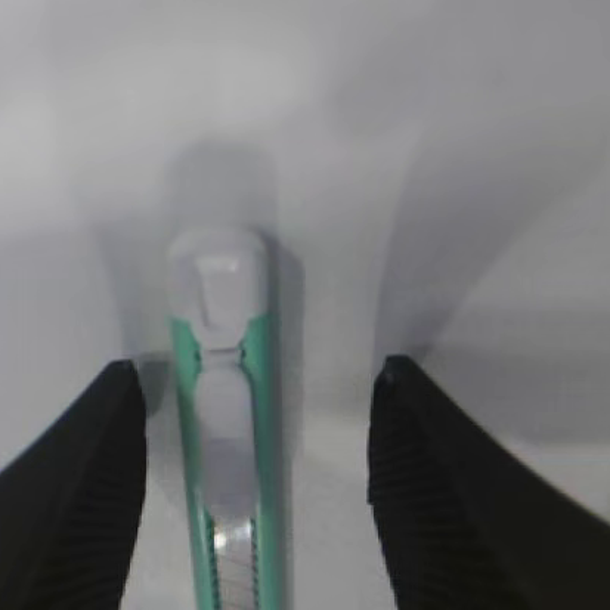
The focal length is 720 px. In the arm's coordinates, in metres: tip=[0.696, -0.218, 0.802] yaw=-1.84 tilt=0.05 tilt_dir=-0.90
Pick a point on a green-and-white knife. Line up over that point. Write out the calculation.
Green-and-white knife: pixel (225, 405)
Going straight down, the gripper lands at: (254, 379)
Gap right in the picture ≈ -0.005 m
Gap up in the picture ≈ 0.001 m
Picture right, in the arm's axes = (cos(yaw), sin(yaw)) = (cos(-1.84), sin(-1.84)) = (-0.266, -0.964)
Picture up, in the arm's axes = (-sin(yaw), cos(yaw)) = (0.964, -0.266)
Move = gap right · picture right + gap up · picture up = -0.005 · (-0.266, -0.964) + 0.001 · (0.964, -0.266) = (0.002, 0.005) m
New position = tip + move = (0.696, -0.218) + (0.002, 0.005) = (0.698, -0.213) m
Length of the move = √(0.002² + 0.005²) = 0.005 m
Lined up already (within 0.02 m)? 0.005 < 0.02, so yes
